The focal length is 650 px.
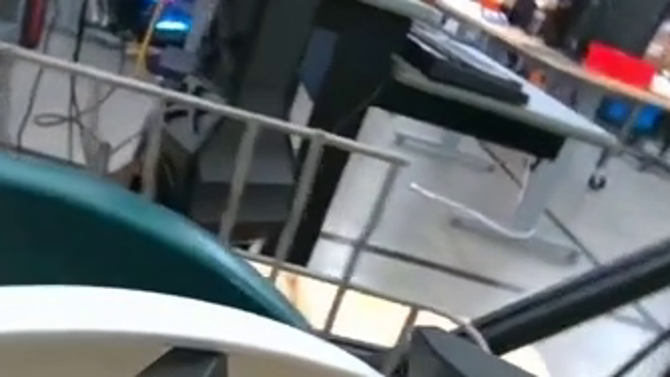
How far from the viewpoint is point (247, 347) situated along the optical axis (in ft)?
0.33

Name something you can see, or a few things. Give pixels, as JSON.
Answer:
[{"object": "small pale grey-white plate", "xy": [17, 375]}]

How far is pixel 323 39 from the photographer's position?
931mm

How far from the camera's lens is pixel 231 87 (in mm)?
319

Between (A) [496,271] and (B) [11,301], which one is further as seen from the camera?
(A) [496,271]

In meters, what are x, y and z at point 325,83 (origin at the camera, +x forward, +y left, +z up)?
(0.917, 0.016, 0.144)

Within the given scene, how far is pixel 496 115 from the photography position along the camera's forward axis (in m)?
0.95

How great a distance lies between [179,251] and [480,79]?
0.84 metres

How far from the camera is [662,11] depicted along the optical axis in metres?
3.01

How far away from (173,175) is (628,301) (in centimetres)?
27.8

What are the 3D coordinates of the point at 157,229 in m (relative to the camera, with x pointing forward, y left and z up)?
(0.142, 0.040, -0.009)

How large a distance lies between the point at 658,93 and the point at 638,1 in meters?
0.44

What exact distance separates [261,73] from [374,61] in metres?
0.61

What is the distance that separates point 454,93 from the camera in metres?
0.92

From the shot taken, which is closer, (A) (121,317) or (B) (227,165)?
(A) (121,317)

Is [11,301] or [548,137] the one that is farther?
[548,137]

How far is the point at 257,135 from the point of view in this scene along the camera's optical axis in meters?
0.31

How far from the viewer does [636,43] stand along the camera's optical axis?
3062 millimetres
